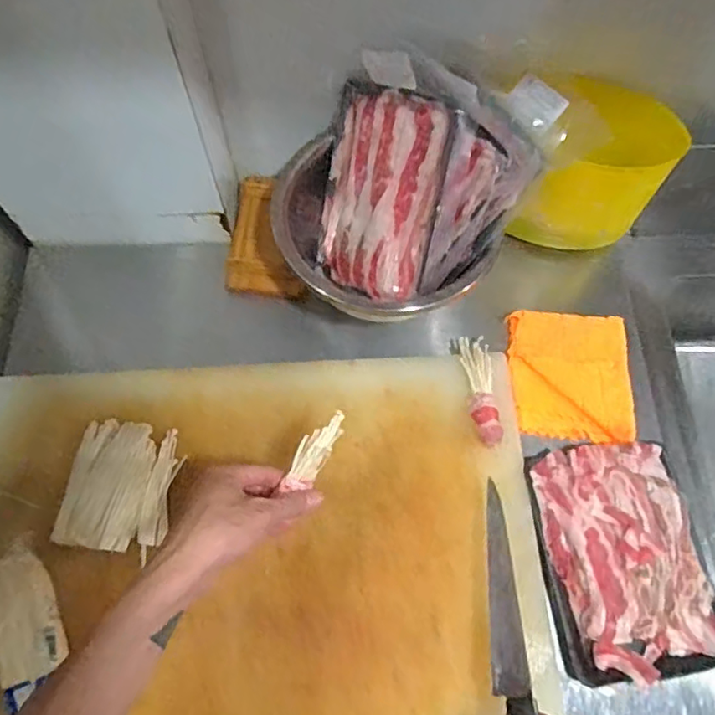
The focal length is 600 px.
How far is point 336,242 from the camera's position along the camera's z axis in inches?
27.83

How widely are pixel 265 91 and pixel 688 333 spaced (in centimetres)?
78.7

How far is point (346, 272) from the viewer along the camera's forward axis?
711 millimetres

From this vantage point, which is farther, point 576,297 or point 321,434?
point 576,297

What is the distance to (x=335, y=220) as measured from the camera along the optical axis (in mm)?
702

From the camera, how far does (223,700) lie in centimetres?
55.7

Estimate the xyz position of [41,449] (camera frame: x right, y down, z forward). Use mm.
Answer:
(-336, 97, 638)

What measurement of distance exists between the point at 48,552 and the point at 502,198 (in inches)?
23.32

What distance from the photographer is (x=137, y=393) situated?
2.216 ft

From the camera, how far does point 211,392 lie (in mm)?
684

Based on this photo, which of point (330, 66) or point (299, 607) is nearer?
point (299, 607)

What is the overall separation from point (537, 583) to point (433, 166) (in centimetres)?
43.2

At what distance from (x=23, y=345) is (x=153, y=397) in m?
0.183

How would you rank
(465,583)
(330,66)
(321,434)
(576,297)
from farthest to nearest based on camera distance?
1. (576,297)
2. (330,66)
3. (465,583)
4. (321,434)

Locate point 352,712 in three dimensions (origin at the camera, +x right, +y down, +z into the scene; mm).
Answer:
(-4, 330, 557)

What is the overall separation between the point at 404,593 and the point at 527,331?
1.056 ft

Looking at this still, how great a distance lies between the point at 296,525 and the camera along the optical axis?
622 millimetres

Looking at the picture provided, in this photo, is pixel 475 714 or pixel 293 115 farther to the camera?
pixel 293 115

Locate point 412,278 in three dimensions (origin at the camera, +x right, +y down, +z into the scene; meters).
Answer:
(0.060, -0.087, 0.657)

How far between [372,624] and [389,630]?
0.059ft

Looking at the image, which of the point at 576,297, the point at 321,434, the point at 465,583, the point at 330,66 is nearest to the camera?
the point at 321,434

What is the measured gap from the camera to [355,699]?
0.563 meters

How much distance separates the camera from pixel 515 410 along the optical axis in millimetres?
668
